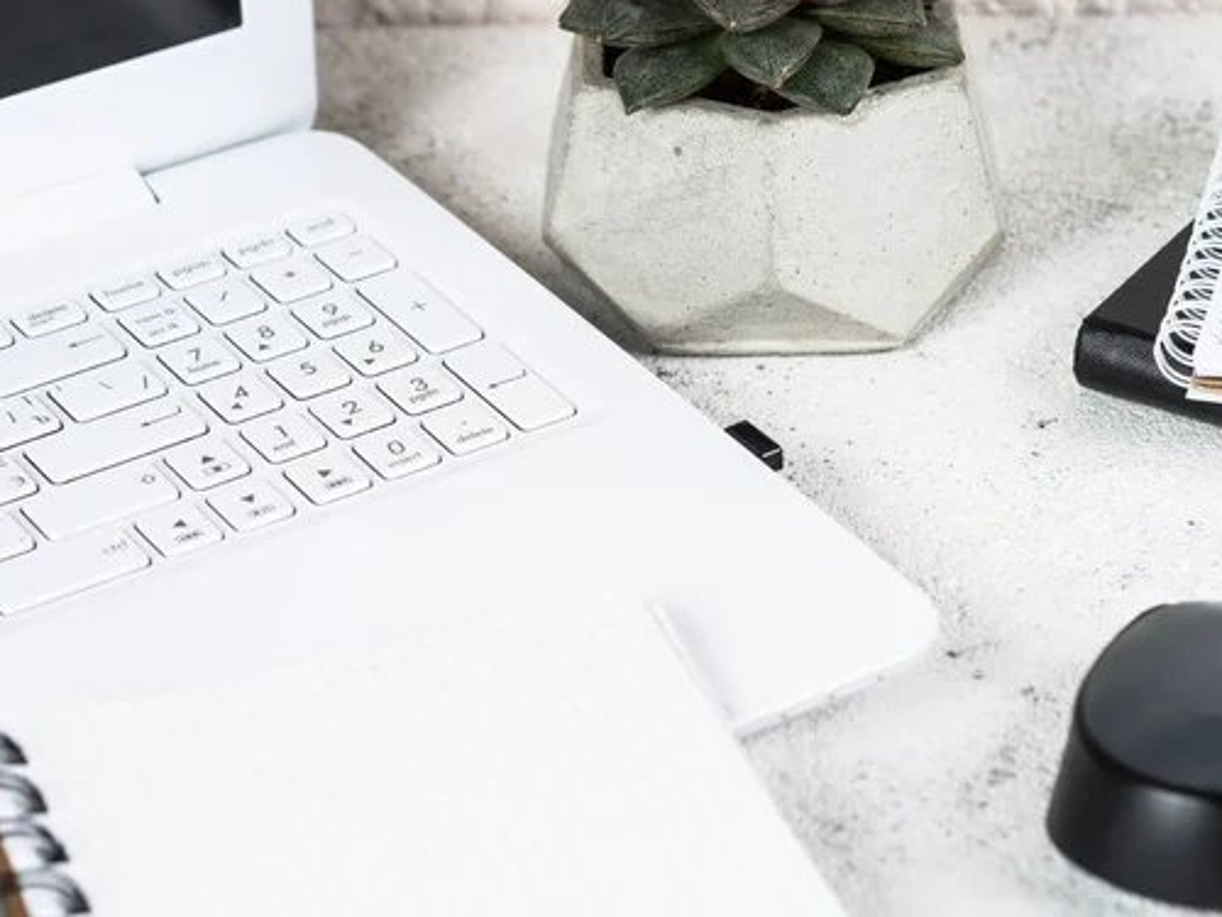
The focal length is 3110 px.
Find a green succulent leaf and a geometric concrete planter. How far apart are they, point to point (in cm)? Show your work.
Green succulent leaf: pixel (634, 15), depth ~ 77.4 cm
Geometric concrete planter: pixel (771, 211), depth ~ 78.5 cm
Difference in the image plane ~ 5.9 cm
Depth difference = 78.5 - 77.4 = 1.1 cm
Distance = sqrt(difference in the image plane**2 + depth difference**2) = sqrt(5.9**2 + 1.1**2) = 6.0 cm
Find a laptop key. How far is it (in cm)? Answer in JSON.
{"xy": [116, 441], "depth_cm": 74.4}
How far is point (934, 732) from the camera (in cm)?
69.9
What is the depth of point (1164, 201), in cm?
89.8
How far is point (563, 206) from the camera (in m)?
0.808
